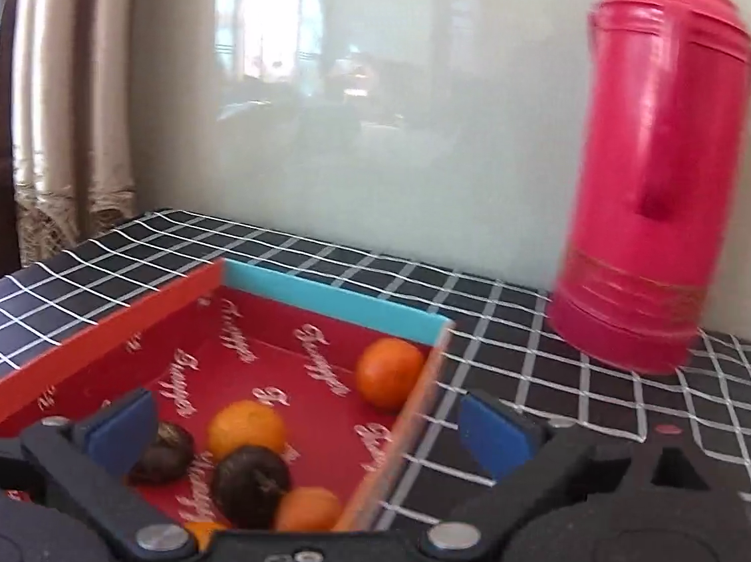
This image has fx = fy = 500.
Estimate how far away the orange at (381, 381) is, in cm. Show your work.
Actual size ≈ 4.1 cm
Endpoints: (370, 404), (402, 340)
Apparent size = √((402 − 370)² + (404 − 340)²) = 72 px
Distance = focal length × actual size ÷ apparent size = 500 × 4.1 ÷ 72 = 28.5 cm
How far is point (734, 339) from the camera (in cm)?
36.4
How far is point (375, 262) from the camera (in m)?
0.51
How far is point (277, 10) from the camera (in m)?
0.52
